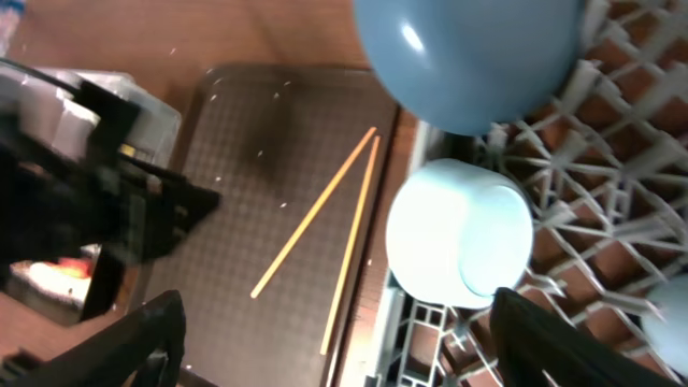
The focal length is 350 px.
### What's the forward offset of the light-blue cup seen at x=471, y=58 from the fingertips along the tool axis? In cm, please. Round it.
18 cm

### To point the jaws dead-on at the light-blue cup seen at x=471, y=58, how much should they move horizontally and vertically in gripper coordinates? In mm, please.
Right 88 mm, then up 55 mm

